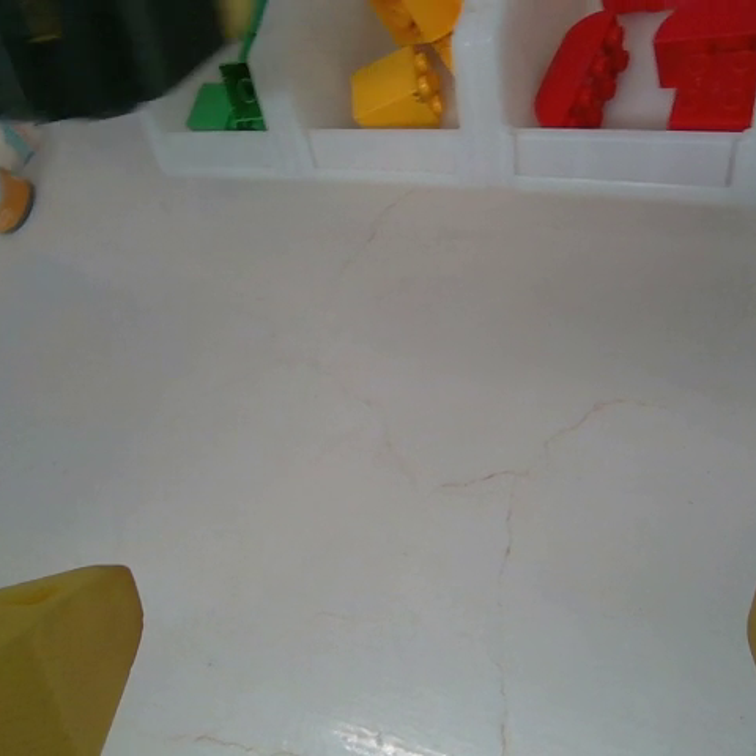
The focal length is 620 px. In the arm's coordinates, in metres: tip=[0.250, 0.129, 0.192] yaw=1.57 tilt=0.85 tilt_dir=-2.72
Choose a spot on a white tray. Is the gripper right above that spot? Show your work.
White tray: pixel (311, 46)
Spot straight below the gripper: (630, 577)
Gap right in the picture ≈ -0.130 m
Gap up in the picture ≈ 0.263 m
Picture right, in the arm's axes = (cos(yaw), sin(yaw)) = (cos(1.57), sin(1.57)) = (0.001, 1.000)
Picture up, in the arm's axes = (-sin(yaw), cos(yaw)) = (-1.000, 0.001)
Move = gap right × picture right + gap up × picture up = -0.130 × (0.001, 1.000) + 0.263 × (-1.000, 0.001) = (-0.263, -0.130) m
Target = tip + move = (0.250, 0.129) + (-0.263, -0.130) = (-0.013, -0.001) m
Distance to move = √((-0.263)² + (-0.130)²) = 0.293 m
Lined up (within 0.02 m)? 0.293 ≥ 0.02, so no
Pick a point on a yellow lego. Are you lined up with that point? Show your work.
Yellow lego: pixel (396, 93)
Spot straight below the gripper: (630, 577)
Gap right in the picture ≈ -0.099 m
Gap up in the picture ≈ 0.249 m
Picture right, in the arm's axes = (cos(yaw), sin(yaw)) = (cos(1.57), sin(1.57)) = (0.001, 1.000)
Picture up, in the arm's axes = (-sin(yaw), cos(yaw)) = (-1.000, 0.001)
Move = gap right × picture right + gap up × picture up = -0.099 × (0.001, 1.000) + 0.249 × (-1.000, 0.001) = (-0.249, -0.099) m
Target = tip + move = (0.250, 0.129) + (-0.249, -0.099) = (0.001, 0.030) m
Distance to move = √((-0.249)² + (-0.099)²) = 0.268 m
Lined up (within 0.02 m)? 0.268 ≥ 0.02, so no
